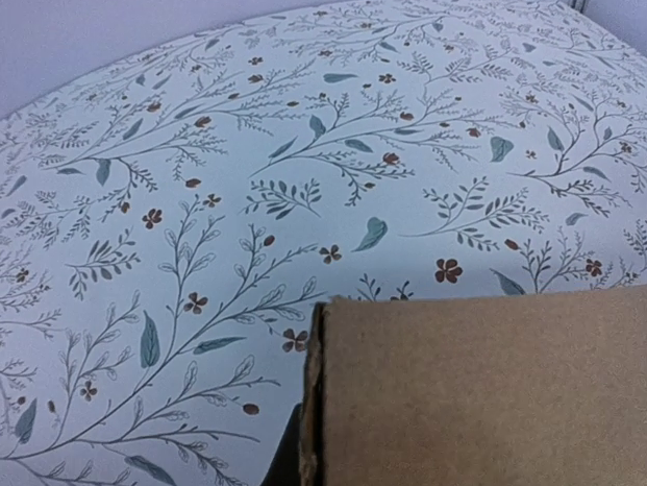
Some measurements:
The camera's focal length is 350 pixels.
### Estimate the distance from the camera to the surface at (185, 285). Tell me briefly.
I'd say 7.9 inches.

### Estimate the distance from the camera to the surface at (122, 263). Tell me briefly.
I'd say 8.3 inches.

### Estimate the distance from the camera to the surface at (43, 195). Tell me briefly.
I'd say 10.2 inches.

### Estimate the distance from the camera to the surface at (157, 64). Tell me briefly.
I'd say 14.5 inches.

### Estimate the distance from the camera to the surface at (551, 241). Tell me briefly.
I'd say 7.8 inches.

